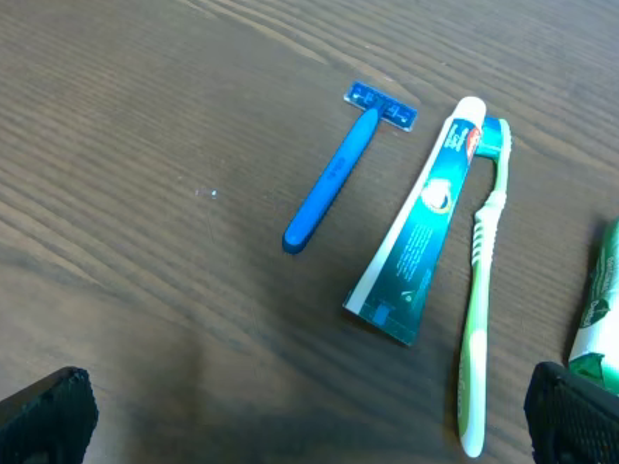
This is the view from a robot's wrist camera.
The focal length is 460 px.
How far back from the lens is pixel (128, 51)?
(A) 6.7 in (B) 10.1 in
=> (B)
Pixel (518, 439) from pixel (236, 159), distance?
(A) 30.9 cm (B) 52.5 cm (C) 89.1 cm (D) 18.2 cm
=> (D)
